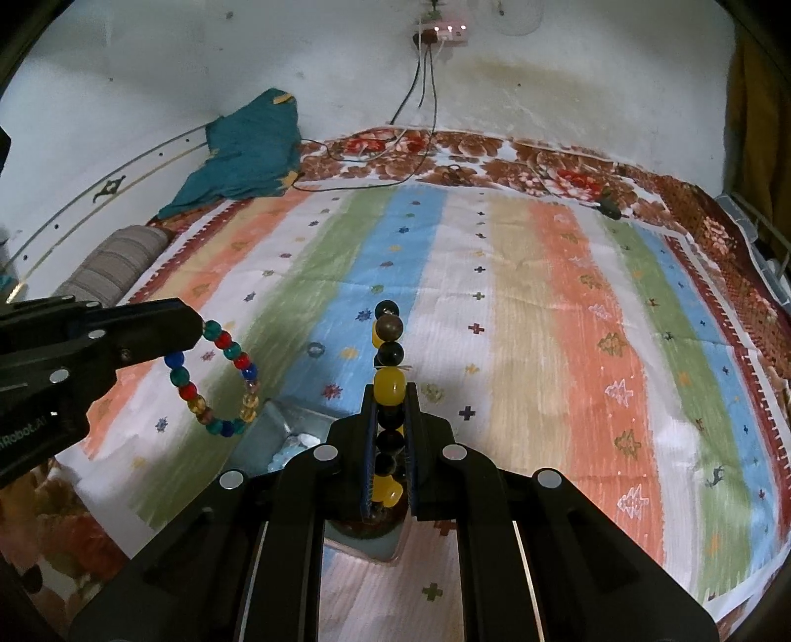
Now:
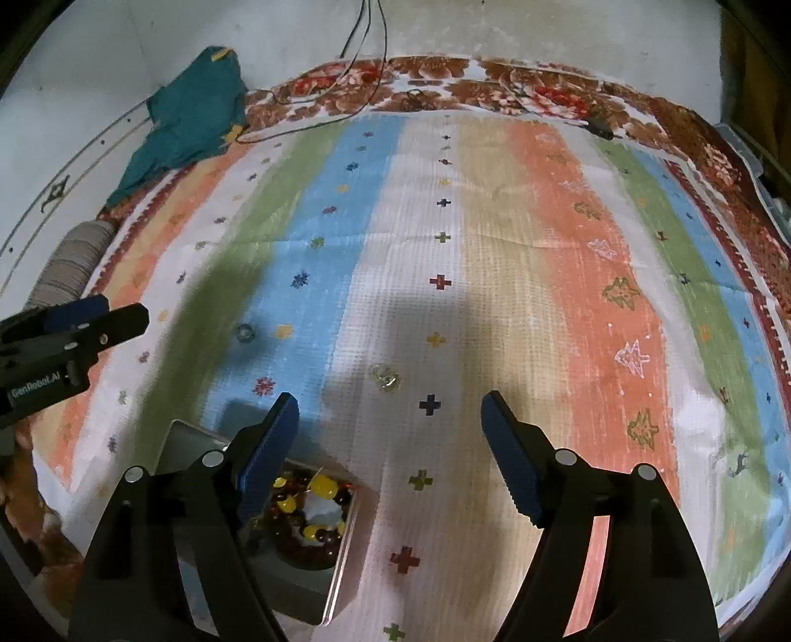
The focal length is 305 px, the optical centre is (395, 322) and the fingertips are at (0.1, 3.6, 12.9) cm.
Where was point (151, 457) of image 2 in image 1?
[212, 440]
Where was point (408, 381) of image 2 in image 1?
[450, 396]
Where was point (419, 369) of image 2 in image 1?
[459, 388]
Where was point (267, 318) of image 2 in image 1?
[334, 341]
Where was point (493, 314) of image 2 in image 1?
[514, 355]
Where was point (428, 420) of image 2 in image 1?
[465, 424]
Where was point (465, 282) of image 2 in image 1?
[494, 330]
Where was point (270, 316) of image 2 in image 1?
[337, 340]
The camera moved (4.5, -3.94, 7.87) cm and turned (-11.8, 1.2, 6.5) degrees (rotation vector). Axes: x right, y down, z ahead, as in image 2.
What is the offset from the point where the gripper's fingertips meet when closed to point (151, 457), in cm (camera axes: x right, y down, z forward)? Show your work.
Same point in image 1: (212, 440)
Lens distortion: too large to triangulate
Estimated depth ≈ 20.0 cm
Right of the camera ≈ -23.5 cm
Down from the camera ≈ 13.0 cm
From the fingertips = (right, down, depth) − fingertips = (-23.5, 13.0, 20.0) − (0.1, 3.6, 12.9) = (-23.6, 9.4, 7.1) cm
Between the fingers? no
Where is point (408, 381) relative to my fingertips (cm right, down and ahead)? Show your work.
Same point in image 1: (450, 396)
Lens distortion: small
Without the rotation = (450, 396) rotated by (11.8, -1.2, -6.5) degrees = (446, 326)
Disparity in y = 326 − 381 = -55 px
Pixels from centre = 326 − 322 = 4 px
Depth = (focal length × move down − pixels from centre × move ahead) / disparity = (305 × (-3.94) − 4 × 7.87) / (-55) = (-1201.7 − 31.48) / (-55) = -1233.18 / (-55) = 22.4 cm
Right of the camera = (x − centre x) × depth / focal length = (408 − 395) × 22.4 / 305 = 1.0 cm
Down from the camera = (y − centre y) × depth / focal length = (381 − 322) × 22.4 / 305 = 4.3 cm
From the fingertips = (right, down, depth) − fingertips = (1.0, 4.3, 22.4) − (0.1, 3.6, 12.9) = (0.9, 0.7, 9.5) cm
Between the fingers? no
